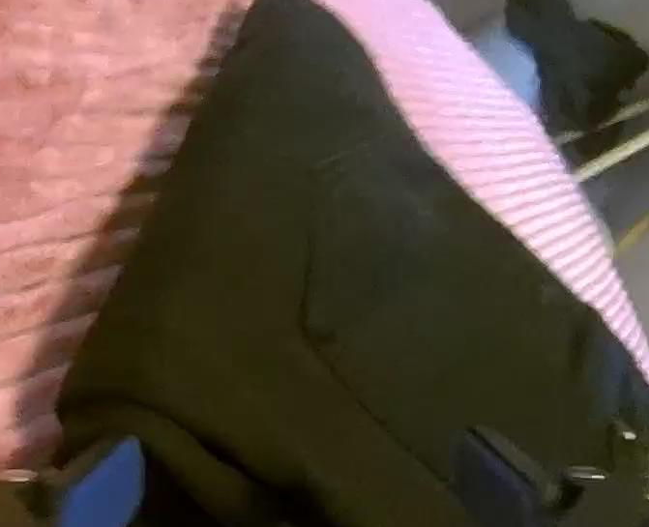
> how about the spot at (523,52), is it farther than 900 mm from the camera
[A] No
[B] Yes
B
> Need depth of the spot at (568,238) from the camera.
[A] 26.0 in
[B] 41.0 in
A
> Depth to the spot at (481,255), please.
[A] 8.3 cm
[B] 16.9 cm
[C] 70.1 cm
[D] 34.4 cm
D
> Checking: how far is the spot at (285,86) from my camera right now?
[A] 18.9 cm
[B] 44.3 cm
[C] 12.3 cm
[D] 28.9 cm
D
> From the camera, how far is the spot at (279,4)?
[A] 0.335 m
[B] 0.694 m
A
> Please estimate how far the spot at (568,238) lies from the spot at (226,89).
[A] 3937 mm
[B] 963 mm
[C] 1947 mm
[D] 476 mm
D
